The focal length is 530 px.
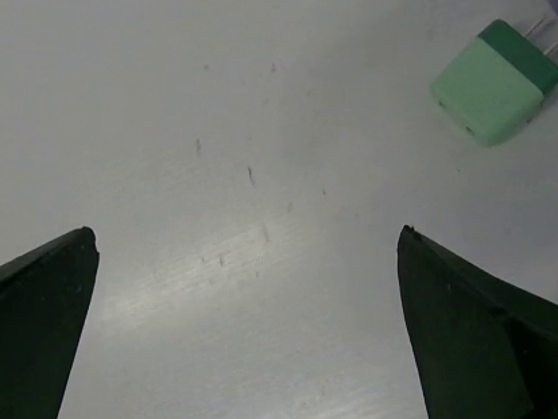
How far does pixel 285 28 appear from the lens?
0.291 metres

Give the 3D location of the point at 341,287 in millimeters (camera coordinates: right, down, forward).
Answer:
(33, 41, 283)

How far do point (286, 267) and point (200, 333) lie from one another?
64mm

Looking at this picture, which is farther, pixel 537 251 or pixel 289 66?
pixel 289 66

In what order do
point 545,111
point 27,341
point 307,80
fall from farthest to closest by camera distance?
point 307,80 → point 545,111 → point 27,341

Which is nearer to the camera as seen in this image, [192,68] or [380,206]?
[380,206]

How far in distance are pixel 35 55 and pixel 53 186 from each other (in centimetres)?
8.8

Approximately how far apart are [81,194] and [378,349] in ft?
0.651

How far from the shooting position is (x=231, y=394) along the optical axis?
30.1 cm

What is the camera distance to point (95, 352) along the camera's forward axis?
32.5 centimetres

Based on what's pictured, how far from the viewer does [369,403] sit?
28.0 cm

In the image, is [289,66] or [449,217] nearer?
[449,217]

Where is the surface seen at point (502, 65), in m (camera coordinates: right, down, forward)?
(0.100, -0.065, 0.236)

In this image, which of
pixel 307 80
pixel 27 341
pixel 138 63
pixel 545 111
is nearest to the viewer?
pixel 27 341

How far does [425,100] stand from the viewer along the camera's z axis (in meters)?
0.271

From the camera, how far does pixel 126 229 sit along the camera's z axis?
31.9 cm

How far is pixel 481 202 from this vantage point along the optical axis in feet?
0.866

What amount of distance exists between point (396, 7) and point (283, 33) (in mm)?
62

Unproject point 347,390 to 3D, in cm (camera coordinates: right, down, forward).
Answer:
(3.5, 9.4, 28.3)

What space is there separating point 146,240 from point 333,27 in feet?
0.535

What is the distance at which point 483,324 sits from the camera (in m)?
0.092

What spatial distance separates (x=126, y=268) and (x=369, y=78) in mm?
180

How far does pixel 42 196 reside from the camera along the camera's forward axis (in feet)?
1.102
